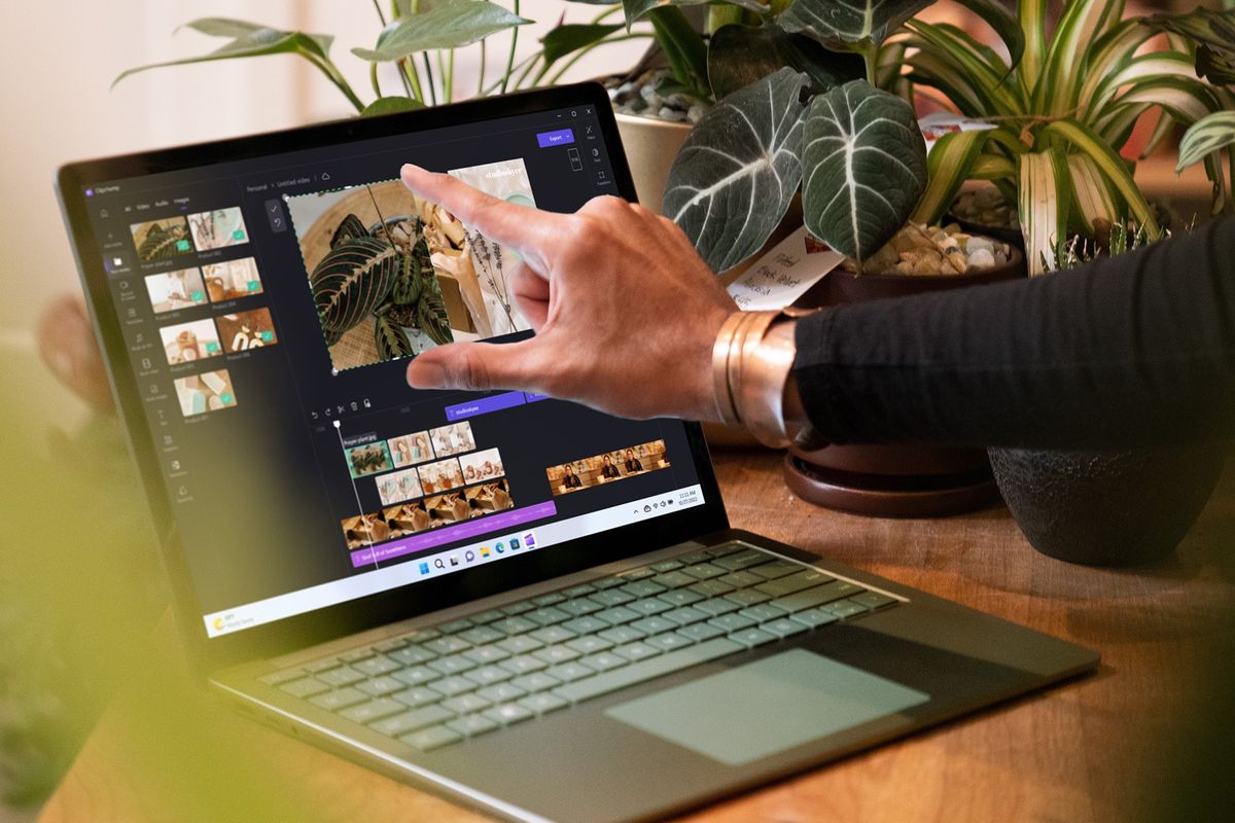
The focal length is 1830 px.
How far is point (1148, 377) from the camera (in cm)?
68.0
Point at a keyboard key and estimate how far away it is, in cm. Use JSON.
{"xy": [646, 670], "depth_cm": 74.3}
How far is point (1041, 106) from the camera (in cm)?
100.4
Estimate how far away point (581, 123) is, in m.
0.884
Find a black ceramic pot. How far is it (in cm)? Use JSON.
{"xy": [1107, 499], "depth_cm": 83.6}
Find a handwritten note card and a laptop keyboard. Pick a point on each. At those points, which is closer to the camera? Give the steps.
Handwritten note card: pixel (783, 273), depth ~ 95.3 cm
Laptop keyboard: pixel (573, 642), depth ~ 76.8 cm
Comparison: 76.8 < 95.3
Closer: laptop keyboard
